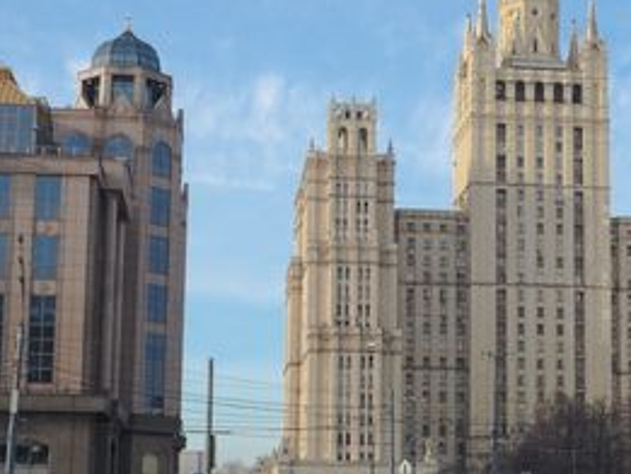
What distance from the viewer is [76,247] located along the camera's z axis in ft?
257

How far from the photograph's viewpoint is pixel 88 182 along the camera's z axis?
7936 centimetres

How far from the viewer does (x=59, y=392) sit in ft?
252

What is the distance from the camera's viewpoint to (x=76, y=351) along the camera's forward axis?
3046 inches

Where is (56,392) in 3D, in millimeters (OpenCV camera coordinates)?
(-12833, 7730, 76917)

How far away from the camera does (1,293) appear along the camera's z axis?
77.6 m

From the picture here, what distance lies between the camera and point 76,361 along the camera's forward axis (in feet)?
253

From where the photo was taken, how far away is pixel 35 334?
77.6 meters

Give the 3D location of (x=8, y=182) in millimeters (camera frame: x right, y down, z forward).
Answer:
(-15655, -2779, 78833)

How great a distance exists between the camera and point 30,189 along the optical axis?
78833 millimetres

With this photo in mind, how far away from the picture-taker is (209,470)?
60342 mm
